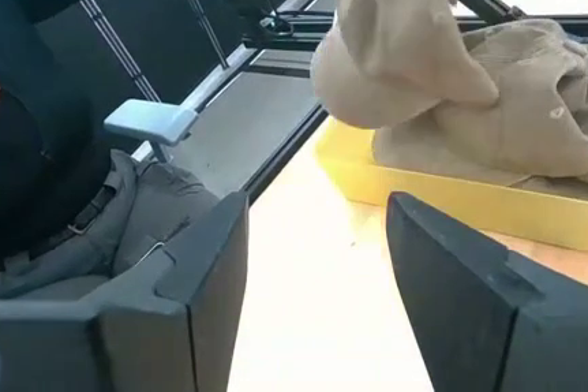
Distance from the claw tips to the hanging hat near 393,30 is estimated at 0.20 meters.
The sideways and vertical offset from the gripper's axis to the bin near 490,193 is 0.16 meters to the right and 0.10 meters down.
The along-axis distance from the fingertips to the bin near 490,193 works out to 0.21 meters.
